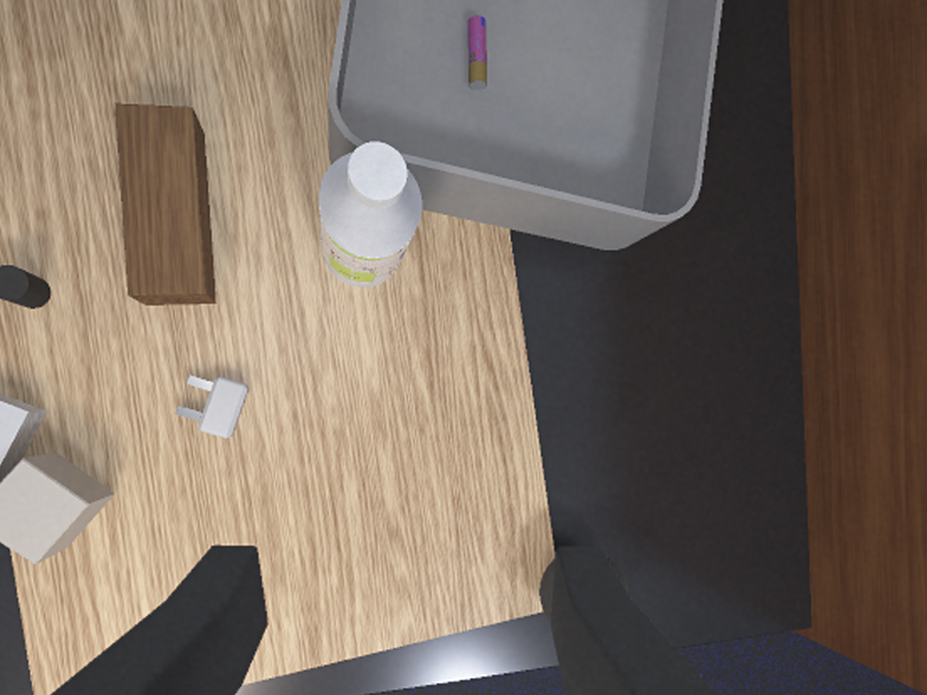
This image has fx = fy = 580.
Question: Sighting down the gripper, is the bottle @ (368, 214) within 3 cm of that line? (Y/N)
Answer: N

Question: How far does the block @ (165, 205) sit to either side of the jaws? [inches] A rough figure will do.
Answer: left: 7

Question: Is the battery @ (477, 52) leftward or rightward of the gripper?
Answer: right

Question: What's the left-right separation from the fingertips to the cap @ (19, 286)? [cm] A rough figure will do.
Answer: left: 26

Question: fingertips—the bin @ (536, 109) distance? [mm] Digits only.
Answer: 444

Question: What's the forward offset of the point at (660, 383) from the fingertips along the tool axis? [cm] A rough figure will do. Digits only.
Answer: 36

